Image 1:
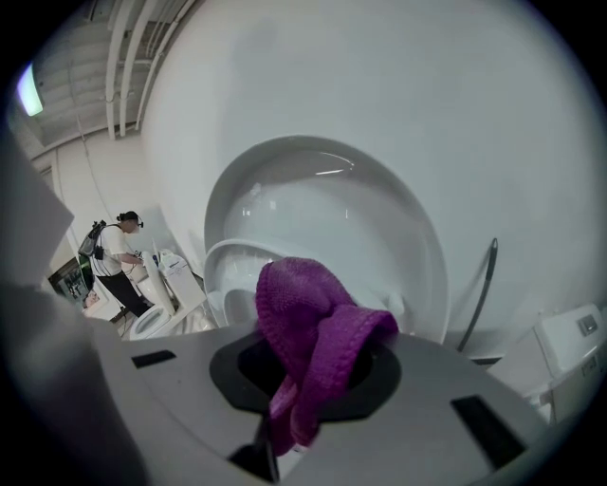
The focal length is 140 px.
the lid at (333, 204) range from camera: 15 centimeters
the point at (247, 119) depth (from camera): 41 centimeters
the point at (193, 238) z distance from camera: 118 centimeters
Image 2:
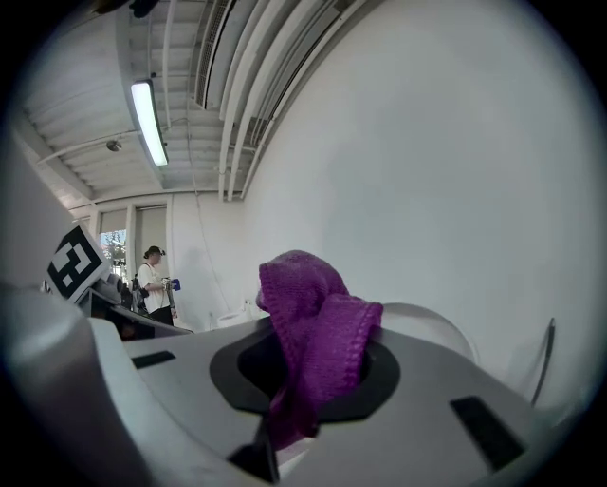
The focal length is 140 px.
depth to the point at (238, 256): 273 centimeters
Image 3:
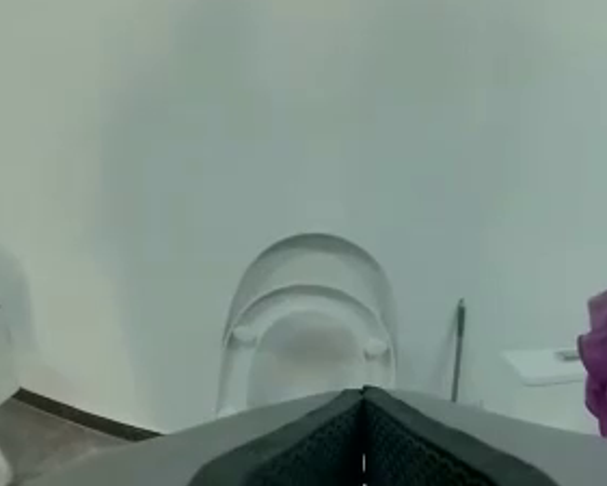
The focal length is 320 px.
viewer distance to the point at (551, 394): 64 centimeters
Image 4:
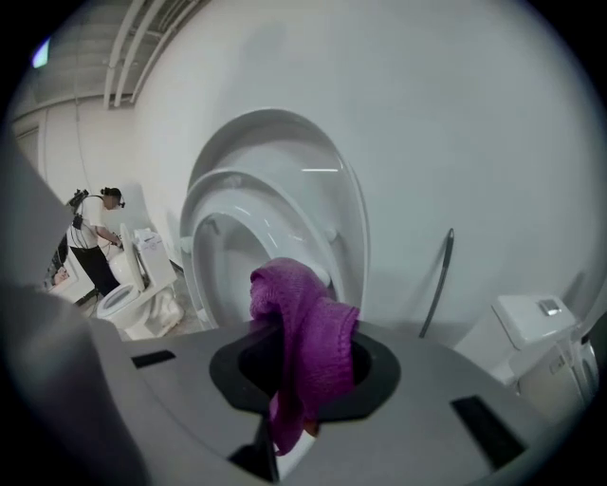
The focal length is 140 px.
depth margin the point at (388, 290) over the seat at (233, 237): 24 centimeters
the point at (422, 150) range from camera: 30 centimeters
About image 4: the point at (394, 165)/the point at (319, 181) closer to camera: the point at (319, 181)
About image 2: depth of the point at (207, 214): 258 centimeters
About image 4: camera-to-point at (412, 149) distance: 31 centimeters
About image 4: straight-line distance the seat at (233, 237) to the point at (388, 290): 56 centimeters
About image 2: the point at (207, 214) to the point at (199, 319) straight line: 207 centimeters
